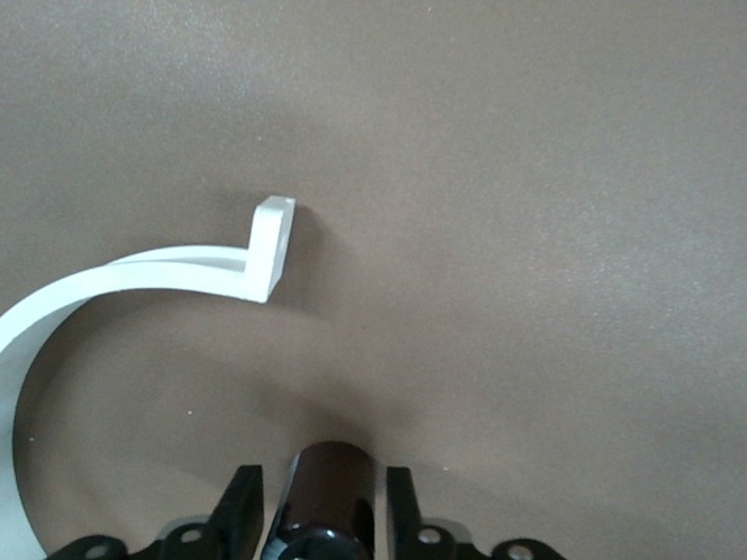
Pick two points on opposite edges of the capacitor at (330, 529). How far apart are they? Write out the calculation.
Actual size ~ 2.7 cm
Endpoints: (271, 529), (374, 529)
Size in the image = 374 - 271 = 103 px
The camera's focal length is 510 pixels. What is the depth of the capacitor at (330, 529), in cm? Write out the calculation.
Distance from the camera = focal length * actual size / size in the image = 510 * 2.7 / 103 = 13.4 cm
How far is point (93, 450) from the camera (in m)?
0.171
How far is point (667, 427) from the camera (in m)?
0.158
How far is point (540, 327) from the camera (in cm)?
15.3
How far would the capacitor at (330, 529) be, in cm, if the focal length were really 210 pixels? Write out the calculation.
Distance from the camera = focal length * actual size / size in the image = 210 * 2.7 / 103 = 5.5 cm
